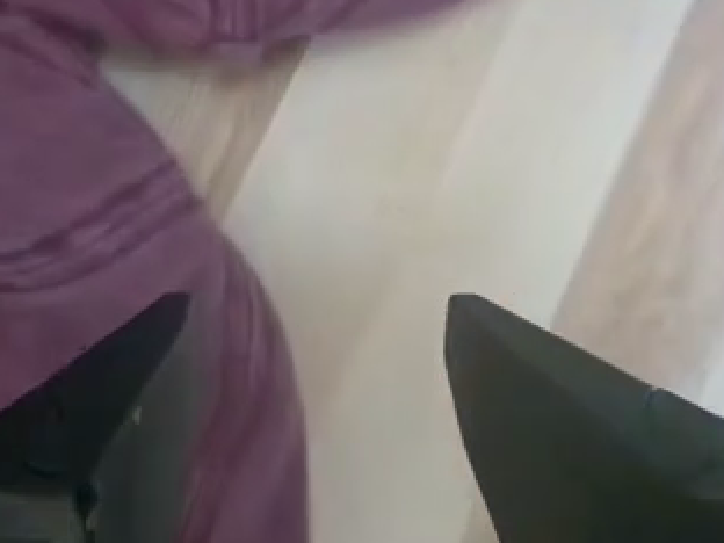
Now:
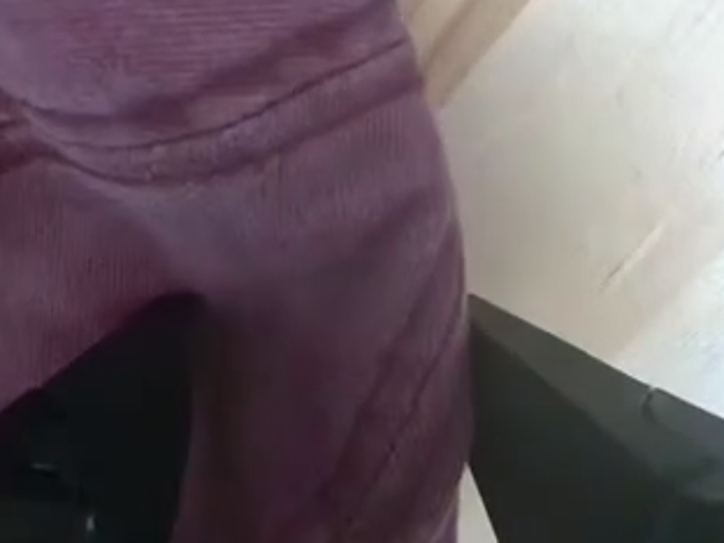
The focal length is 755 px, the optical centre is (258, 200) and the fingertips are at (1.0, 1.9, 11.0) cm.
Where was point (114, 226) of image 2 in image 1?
[42, 320]
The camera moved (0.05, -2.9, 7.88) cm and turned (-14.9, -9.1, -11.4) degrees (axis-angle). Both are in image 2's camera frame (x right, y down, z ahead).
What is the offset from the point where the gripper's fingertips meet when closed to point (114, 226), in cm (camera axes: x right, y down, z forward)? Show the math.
In image 1: (42, 320)
Lens distortion: small
Without the rotation = (42, 320) rotated by (14.9, 9.1, 11.4) degrees = (168, 91)
Parallax in y = 91 - 226 = -135 px
Pixels from centre = 91 - 200 = -109 px
Depth = (focal length * move down - pixels from centre * move ahead) / parallax = (755 * (-2.9) - (-109) * 7.88) / (-135) = (-2189.5 - (-858.92)) / (-135) = -1330.58 / (-135) = 9.9 cm
Right of the camera = (x - centre x) * depth / focal length = (114 - 258) * 9.9 / 755 = -1.9 cm
Down from the camera = (y - centre y) * depth / focal length = (226 - 200) * 9.9 / 755 = 0.3 cm
From the fingertips = (right, down, depth) - fingertips = (-1.9, 0.3, 9.9) - (1.0, 1.9, 11.0) = (-2.9, -1.6, -1.1) cm
Between the fingers? no
